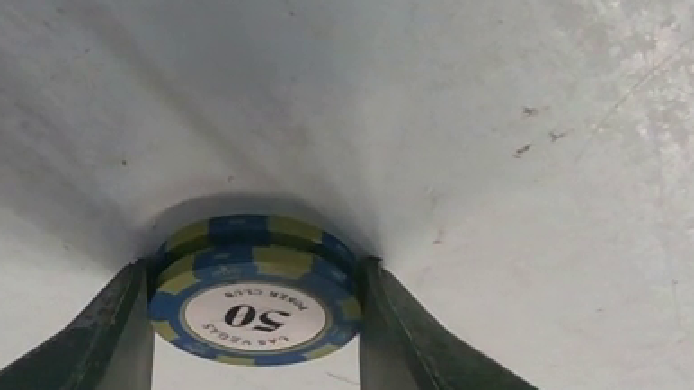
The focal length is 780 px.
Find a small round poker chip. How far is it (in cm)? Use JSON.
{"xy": [252, 304], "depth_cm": 12.1}
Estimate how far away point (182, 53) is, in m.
0.11
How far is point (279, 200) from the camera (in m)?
0.13
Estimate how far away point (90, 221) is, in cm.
13.9
